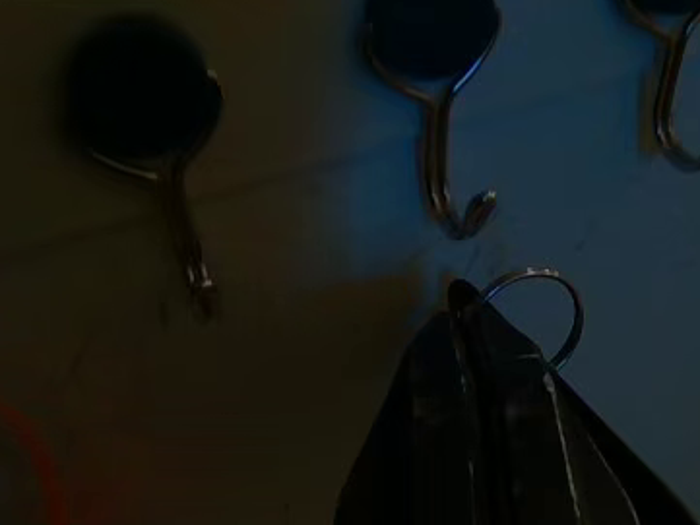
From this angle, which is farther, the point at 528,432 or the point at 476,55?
the point at 476,55

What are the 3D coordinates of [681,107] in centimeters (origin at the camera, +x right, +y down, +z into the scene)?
(5.6, -2.6, 12.8)

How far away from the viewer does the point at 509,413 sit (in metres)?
0.082

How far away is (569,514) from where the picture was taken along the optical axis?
7.1cm

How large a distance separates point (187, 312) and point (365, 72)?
0.050 meters

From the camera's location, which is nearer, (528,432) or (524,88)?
(528,432)

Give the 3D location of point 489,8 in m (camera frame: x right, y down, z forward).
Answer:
(0.019, -0.034, 0.104)

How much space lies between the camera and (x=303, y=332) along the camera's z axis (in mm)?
124

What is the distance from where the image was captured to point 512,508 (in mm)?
73

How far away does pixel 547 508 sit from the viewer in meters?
0.072

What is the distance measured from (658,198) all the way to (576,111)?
2.8cm

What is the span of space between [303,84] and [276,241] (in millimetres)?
24

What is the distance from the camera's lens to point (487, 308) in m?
0.099

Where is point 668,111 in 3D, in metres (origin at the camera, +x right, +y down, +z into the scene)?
(0.052, -0.025, 0.125)

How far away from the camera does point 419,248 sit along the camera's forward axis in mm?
124

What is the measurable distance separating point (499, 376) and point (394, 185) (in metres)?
0.040

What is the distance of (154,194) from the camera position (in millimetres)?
118

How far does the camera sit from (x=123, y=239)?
12.3cm

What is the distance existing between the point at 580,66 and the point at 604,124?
12mm
